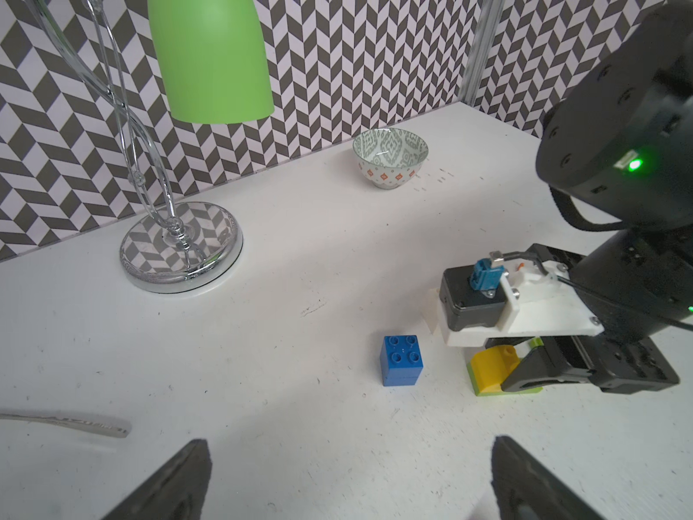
Operator: Along the gripper's axis, how far is the metal fork at (83,425) ahead of the jaws? (in meters) Answer in a sentence.
Robot: Only counting the approach direction, the metal fork at (83,425) is forward of the fingertip plane by 0.105 meters.
Operator: Report fingertip-to-blue brick at (401,362) range. (in meters) Reply in plain English.
Robot: Distance from the fingertips to the blue brick at (401,362): 0.174 meters.
Operator: left/right distance from the fingertips to the metal fork at (83,425)
(in meters) Answer in a sentence.
Robot: I need to move sideways to line up with the metal fork at (83,425), and the move is 0.213 meters left.
